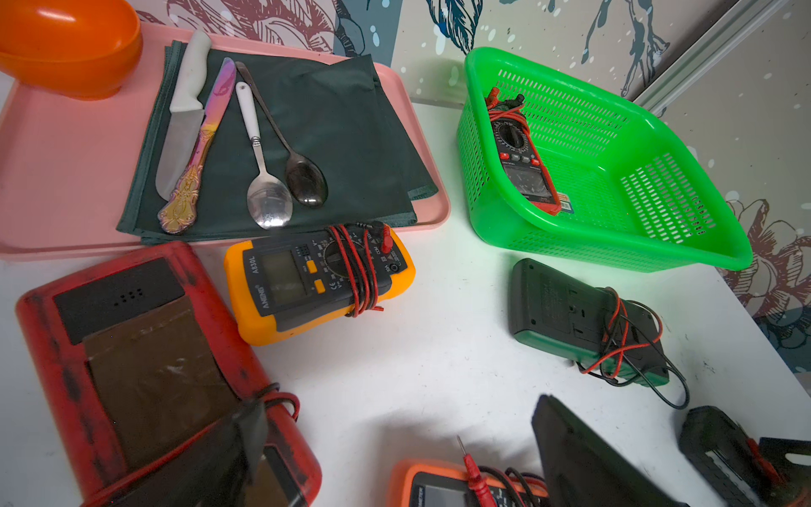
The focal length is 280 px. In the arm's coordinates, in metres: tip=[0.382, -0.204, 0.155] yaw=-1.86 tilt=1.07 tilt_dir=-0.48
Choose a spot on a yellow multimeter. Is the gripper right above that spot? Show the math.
Yellow multimeter: at (315, 276)
Spot straight below the gripper: (338, 426)
Gap right in the image ≈ -0.034 m
Gap up in the image ≈ 0.087 m
Image right, in the arm's axes = (cos(yaw), sin(yaw)) = (cos(-1.86), sin(-1.86)) = (-0.285, -0.958)
Image up, in the arm's axes = (-sin(yaw), cos(yaw)) = (0.958, -0.285)
Move = gap right × image right + gap up × image up = -0.034 × (-0.285, -0.958) + 0.087 × (0.958, -0.285) = (0.093, 0.008) m
Goal = tip + move = (0.382, -0.204) + (0.093, 0.008) = (0.475, -0.196) m
Length of the move = √(0.093² + 0.008²) = 0.093 m
Lined up (within 0.02 m)? 0.093 ≥ 0.02, so no
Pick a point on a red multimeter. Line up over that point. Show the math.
Red multimeter: at (132, 350)
Spot straight below the gripper: (338, 426)
Gap right in the image ≈ -0.125 m
Gap up in the image ≈ 0.032 m
Image right, in the arm's axes = (cos(yaw), sin(yaw)) = (cos(-1.86), sin(-1.86)) = (-0.285, -0.958)
Image up, in the arm's axes = (-sin(yaw), cos(yaw)) = (0.958, -0.285)
Move = gap right × image right + gap up × image up = -0.125 × (-0.285, -0.958) + 0.032 × (0.958, -0.285) = (0.066, 0.111) m
Goal = tip + move = (0.382, -0.204) + (0.066, 0.111) = (0.448, -0.093) m
Length of the move = √(0.066² + 0.111²) = 0.129 m
Lined up before the move (within 0.02 m)? 0.129 ≥ 0.02, so no
